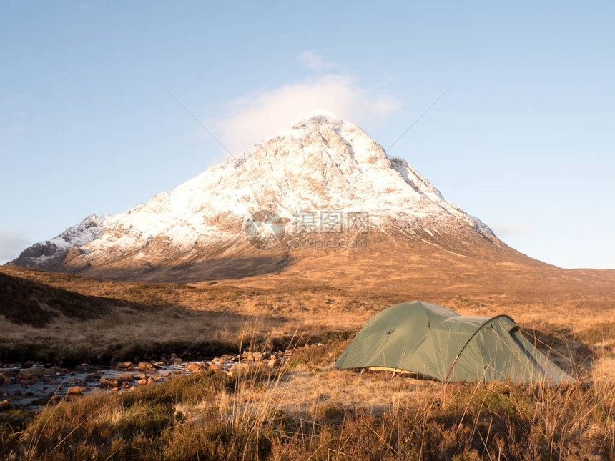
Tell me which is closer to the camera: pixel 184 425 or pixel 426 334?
pixel 184 425

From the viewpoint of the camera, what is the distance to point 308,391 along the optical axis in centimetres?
1060

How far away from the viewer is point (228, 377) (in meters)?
11.2

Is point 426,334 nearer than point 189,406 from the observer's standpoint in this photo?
No

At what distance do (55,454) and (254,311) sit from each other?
31116 millimetres

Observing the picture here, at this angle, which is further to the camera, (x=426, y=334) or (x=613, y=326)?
(x=613, y=326)

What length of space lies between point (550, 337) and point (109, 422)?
18.2 m

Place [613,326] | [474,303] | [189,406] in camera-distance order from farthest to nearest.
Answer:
[474,303], [613,326], [189,406]

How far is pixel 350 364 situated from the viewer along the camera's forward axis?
530 inches

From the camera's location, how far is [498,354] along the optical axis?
11.8 meters

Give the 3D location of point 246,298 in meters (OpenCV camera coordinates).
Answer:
(-6.14, 6.82, 41.69)

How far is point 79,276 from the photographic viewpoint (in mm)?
53094

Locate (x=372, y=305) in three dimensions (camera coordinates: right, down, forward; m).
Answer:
(6.41, 7.36, 40.69)

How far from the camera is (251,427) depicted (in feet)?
20.1

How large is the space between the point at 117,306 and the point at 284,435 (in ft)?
93.9

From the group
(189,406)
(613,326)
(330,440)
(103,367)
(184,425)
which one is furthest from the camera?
(613,326)

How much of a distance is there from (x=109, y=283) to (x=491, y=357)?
1784 inches

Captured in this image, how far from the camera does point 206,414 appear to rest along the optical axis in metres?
7.61

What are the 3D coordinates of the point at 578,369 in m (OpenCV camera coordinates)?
(8.55, 4.37, 13.09)

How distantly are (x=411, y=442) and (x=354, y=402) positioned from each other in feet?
13.5

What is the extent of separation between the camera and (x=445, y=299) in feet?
153

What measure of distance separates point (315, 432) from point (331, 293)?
1636 inches

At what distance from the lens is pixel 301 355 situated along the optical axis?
1595 cm
